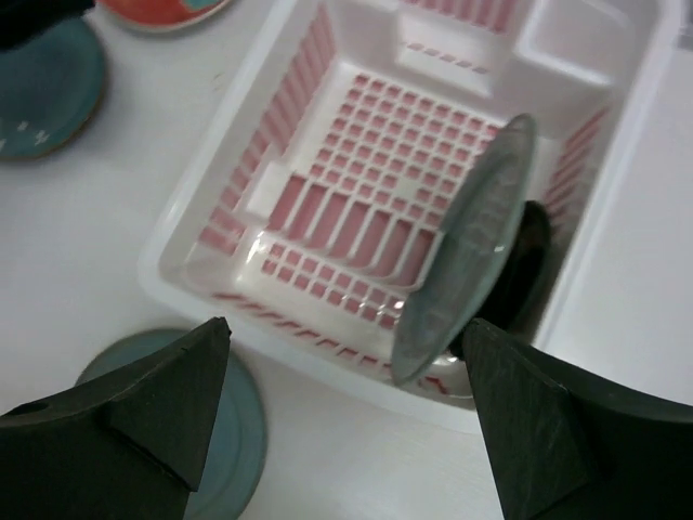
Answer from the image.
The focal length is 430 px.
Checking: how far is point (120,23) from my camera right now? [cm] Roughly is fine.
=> Looks like 54 cm.
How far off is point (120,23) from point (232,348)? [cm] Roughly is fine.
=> Around 44 cm, point to point.
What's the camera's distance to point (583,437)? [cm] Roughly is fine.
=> It's 7 cm away.
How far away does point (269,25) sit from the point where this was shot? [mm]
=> 358 mm or so.
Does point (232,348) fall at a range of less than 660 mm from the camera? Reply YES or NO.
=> YES
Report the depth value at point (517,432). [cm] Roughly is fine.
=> Roughly 10 cm.
